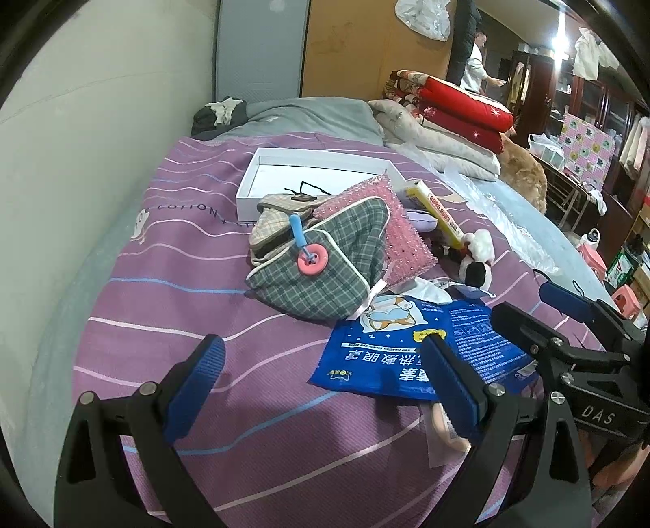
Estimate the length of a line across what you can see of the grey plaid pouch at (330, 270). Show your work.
Real span: about 10.6 cm
Opposite edges: (279, 309), (384, 230)
Span in pixels = sqrt((384 - 279)^2 + (309 - 230)^2) = 131 px
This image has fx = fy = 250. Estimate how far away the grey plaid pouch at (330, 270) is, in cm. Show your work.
Depth = focal length * real span / span in pixels = 250 * 10.6 / 131 = 20.2 cm
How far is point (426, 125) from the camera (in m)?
0.776
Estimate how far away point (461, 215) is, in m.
0.381
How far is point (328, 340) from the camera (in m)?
0.180
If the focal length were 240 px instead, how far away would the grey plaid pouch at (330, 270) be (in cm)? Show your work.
Depth = focal length * real span / span in pixels = 240 * 10.6 / 131 = 19.4 cm
